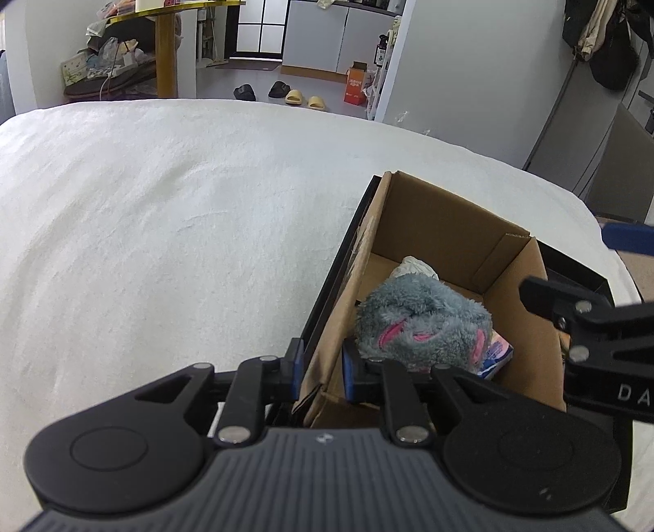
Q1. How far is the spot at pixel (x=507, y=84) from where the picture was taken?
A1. 1.047 metres

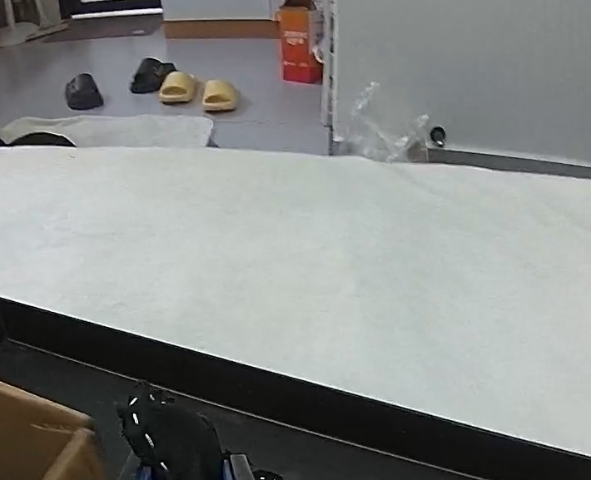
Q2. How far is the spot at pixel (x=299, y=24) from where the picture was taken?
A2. 1.891 metres

